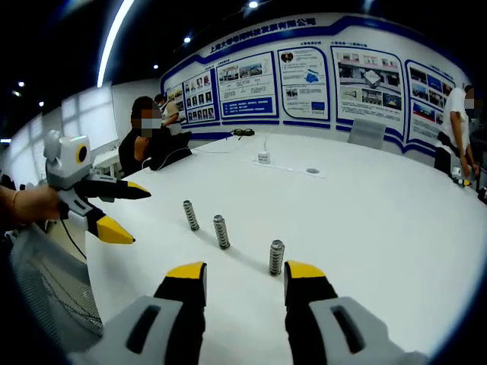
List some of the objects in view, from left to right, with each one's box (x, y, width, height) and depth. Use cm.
- silver metal spring: [183, 200, 16, 31], 25.2 cm
- silver metal spring: [213, 215, 18, 35], 20.8 cm
- white bottle: [258, 151, 12, 13], 52.6 cm
- silver metal spring: [269, 240, 16, 36], 15.6 cm
- gray mesh chair: [348, 119, 38, 31], 122.7 cm

